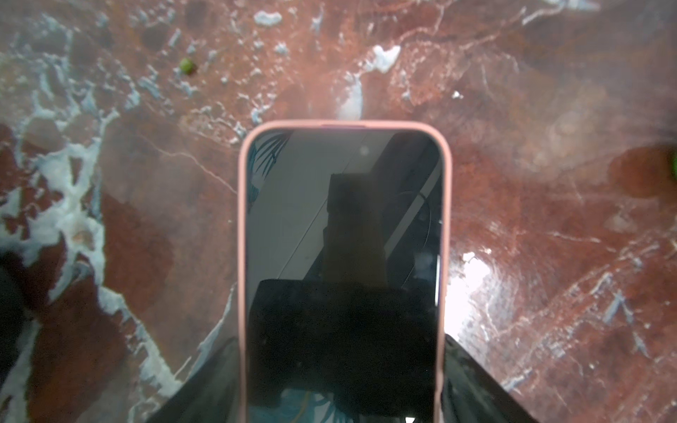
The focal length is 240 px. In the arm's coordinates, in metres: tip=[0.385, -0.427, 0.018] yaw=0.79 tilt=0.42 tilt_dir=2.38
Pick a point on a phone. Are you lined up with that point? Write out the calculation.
Phone: at (345, 219)
Spot straight below the gripper: (338, 344)
Error right in the picture ≈ 0.004 m
Error up in the picture ≈ 0.047 m
Picture right, in the arm's axes = (cos(yaw), sin(yaw)) = (cos(0.79), sin(0.79)) = (0.704, 0.710)
Picture up, in the arm's axes = (-sin(yaw), cos(yaw)) = (-0.710, 0.704)
Move = error right × picture right + error up × picture up = 0.004 × (0.704, 0.710) + 0.047 × (-0.710, 0.704) = (-0.031, 0.036) m
Goal = tip + move = (0.385, -0.427) + (-0.031, 0.036) = (0.354, -0.391) m
Length of the move = √((-0.031)² + 0.036²) = 0.048 m
Lined up (within 0.02 m)? 0.048 ≥ 0.02, so no
